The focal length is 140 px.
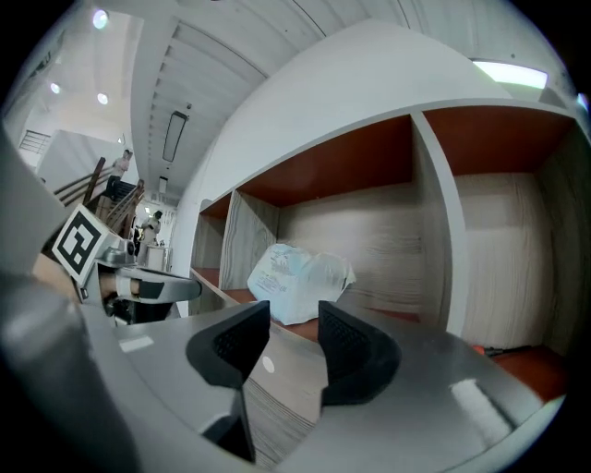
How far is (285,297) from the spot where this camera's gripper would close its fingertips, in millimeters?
38

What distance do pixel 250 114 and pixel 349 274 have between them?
1186 mm

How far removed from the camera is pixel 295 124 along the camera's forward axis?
404mm

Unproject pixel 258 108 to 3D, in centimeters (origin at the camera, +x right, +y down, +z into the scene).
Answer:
(-25.2, -85.1, 72.7)

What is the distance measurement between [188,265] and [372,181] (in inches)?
53.43

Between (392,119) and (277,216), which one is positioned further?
(277,216)

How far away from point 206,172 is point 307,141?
137.1 centimetres

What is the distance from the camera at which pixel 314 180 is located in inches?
8.80

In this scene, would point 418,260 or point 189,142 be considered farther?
point 189,142

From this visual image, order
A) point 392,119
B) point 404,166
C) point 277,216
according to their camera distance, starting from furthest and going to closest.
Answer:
point 277,216, point 404,166, point 392,119

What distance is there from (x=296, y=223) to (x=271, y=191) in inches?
3.58

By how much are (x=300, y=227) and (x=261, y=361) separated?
15.39 inches

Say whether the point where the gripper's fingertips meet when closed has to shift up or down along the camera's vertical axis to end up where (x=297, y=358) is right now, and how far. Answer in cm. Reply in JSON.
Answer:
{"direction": "down", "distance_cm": 21.8}

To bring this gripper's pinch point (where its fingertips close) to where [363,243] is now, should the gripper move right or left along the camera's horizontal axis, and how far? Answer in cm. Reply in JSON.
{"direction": "right", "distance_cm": 11.9}

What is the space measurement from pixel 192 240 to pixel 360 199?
50.70 inches

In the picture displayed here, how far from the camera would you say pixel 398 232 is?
0.603 ft

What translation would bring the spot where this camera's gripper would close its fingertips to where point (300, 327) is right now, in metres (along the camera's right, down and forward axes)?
(0.012, 0.043, 0.024)

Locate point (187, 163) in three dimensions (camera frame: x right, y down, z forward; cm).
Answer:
(-219.6, -145.4, 223.8)

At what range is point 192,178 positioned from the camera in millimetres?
2136

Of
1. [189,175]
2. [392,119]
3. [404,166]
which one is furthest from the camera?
[189,175]

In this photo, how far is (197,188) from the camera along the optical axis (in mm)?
1402

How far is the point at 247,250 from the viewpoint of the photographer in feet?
0.925

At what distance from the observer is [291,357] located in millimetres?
256

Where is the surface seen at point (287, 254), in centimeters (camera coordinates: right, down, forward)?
(-1.3, 3.1, 22.1)

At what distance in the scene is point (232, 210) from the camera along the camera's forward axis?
259 mm

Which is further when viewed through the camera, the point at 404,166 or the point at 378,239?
the point at 378,239

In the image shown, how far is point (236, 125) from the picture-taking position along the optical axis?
3.132ft
